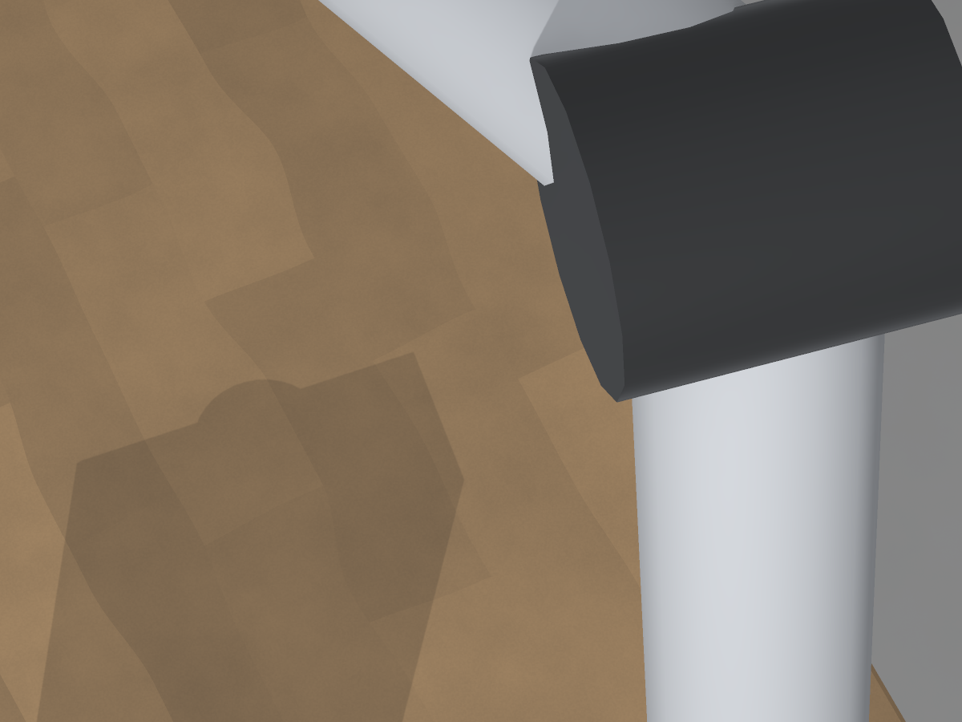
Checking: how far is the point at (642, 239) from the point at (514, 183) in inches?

25.0 inches

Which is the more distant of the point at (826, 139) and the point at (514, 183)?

the point at (514, 183)

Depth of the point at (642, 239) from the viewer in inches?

26.8 inches

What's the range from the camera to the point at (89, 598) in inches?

48.9 inches

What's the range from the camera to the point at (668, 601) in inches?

31.5 inches

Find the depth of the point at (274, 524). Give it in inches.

49.4 inches

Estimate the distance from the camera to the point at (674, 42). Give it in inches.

27.5 inches

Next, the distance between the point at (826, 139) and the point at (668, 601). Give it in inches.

5.9 inches

